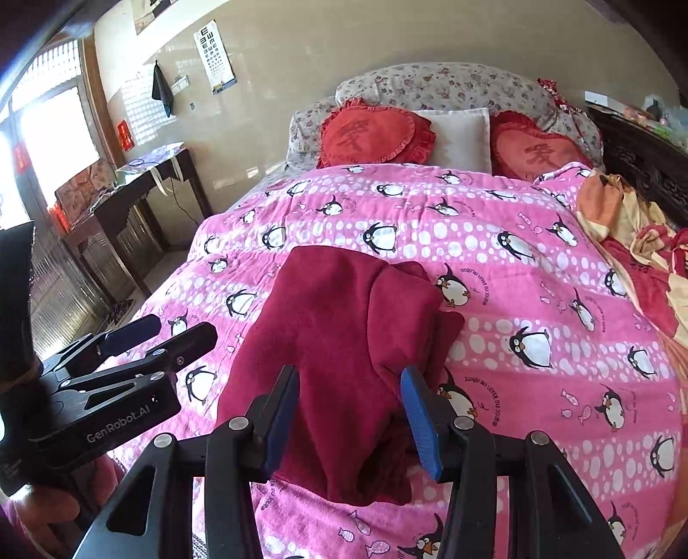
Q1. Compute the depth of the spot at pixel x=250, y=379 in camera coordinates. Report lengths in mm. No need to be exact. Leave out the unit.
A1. 206

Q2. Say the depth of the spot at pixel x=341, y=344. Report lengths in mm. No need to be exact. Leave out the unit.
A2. 212

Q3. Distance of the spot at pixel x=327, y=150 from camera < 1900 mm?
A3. Yes.

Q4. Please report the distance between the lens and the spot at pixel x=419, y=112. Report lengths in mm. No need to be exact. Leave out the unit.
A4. 711

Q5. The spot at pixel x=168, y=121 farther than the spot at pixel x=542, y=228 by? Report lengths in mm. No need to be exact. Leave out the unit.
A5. 905

